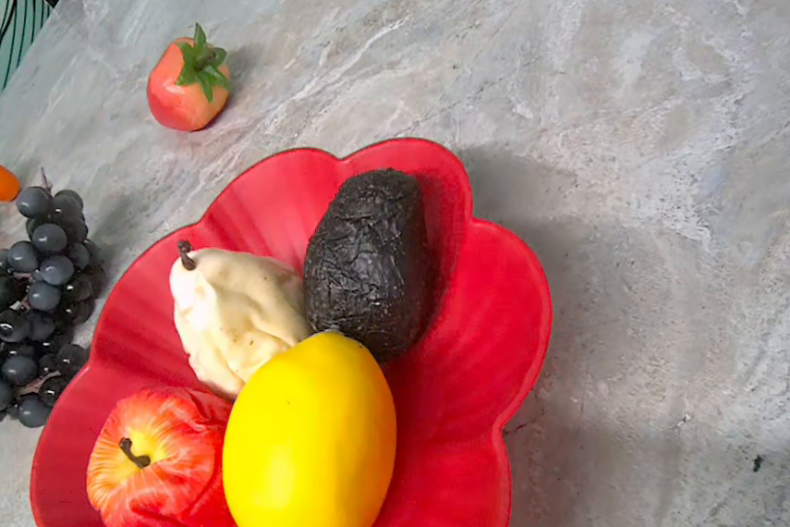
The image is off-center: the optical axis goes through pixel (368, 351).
Query: How is the red apple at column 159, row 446 positioned relative to the camera? Give its x, y, z in centimetres, where the axes are x right, y down, z forward.
Result: (-9.6, 3.8, 25.3)
Query: Along the camera axes (x right, y down, z forward), how far is the big smooth lemon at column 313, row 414 from the camera in each direction? Give signed values in centimetres.
Result: (-3.0, 2.4, 23.3)
